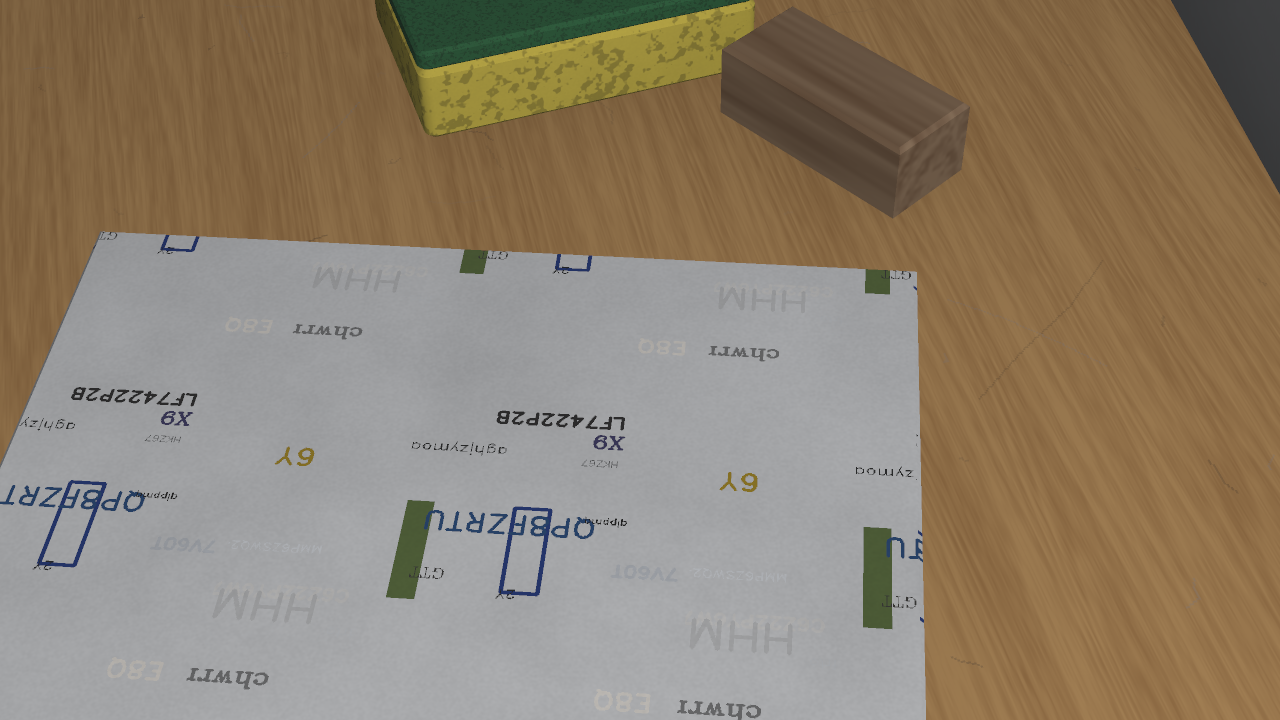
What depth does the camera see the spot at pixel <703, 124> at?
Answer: Around 52.1 cm.
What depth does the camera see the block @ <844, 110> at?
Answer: Around 48.6 cm.
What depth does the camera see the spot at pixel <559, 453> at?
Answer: Around 34.8 cm.
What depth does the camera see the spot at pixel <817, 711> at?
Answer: Around 30.8 cm.
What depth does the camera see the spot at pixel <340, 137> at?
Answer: Around 51.9 cm.
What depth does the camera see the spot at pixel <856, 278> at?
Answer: Around 38.0 cm.
